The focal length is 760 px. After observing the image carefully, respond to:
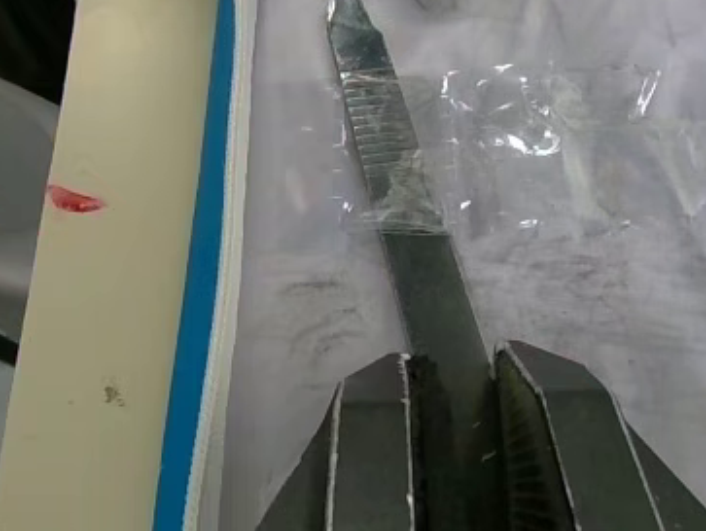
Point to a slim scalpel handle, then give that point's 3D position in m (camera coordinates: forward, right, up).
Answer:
(384,154), at (0.127, 0.005, 0.018)

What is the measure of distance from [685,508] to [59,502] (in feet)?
0.28

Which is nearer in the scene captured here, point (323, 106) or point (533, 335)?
point (533, 335)

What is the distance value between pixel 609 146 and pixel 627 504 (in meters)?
0.08

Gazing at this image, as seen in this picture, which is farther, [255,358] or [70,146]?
[70,146]

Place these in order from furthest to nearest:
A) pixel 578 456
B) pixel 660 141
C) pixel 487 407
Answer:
1. pixel 660 141
2. pixel 487 407
3. pixel 578 456

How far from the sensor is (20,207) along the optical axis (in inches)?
11.39

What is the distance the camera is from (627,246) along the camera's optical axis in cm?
11.6

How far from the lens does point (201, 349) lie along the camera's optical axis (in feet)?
0.38

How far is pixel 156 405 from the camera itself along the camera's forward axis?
115mm

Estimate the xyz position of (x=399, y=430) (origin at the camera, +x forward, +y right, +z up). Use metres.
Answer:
(0.073, 0.005, -0.016)

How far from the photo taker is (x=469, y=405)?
10.4 cm

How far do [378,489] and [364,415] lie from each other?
0.01 m

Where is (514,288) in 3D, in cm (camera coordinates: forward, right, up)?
(11.4, 2.4, -0.4)

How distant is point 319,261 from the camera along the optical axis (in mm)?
118

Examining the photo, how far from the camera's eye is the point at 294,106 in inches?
5.28

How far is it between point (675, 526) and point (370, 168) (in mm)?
78

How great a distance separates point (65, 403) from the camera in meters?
0.12
